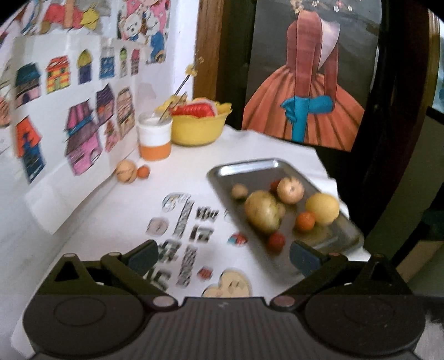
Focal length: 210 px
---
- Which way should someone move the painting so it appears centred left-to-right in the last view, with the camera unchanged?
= left
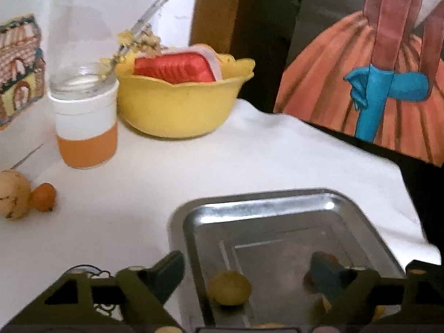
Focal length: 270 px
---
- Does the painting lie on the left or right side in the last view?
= left
